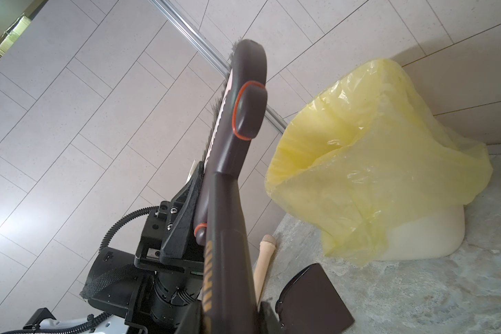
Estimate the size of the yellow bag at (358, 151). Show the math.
Real span ≈ 27.2 cm
Edge pixels: (310, 102), (421, 216)
Apparent span = √((421 − 310)² + (216 − 102)²) = 159 px
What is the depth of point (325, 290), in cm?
50.7
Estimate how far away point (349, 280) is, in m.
0.476
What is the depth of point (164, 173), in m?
0.778
